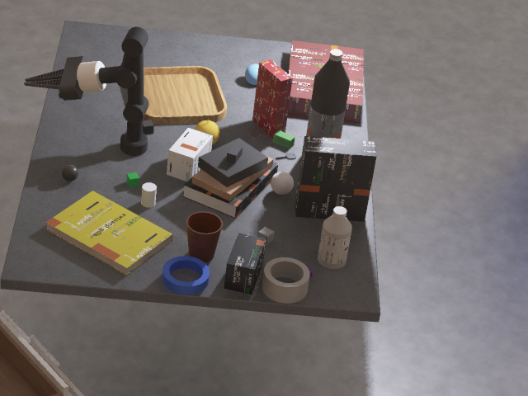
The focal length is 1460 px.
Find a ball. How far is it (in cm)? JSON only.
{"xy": [282, 183], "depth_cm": 356.1}
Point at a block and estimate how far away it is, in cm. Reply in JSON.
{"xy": [283, 139], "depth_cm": 374.8}
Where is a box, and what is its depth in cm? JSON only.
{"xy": [335, 177], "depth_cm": 346.3}
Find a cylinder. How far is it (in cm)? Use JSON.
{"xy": [148, 195], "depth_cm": 348.1}
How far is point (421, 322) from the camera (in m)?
4.230
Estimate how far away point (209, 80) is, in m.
3.972
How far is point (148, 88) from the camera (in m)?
3.908
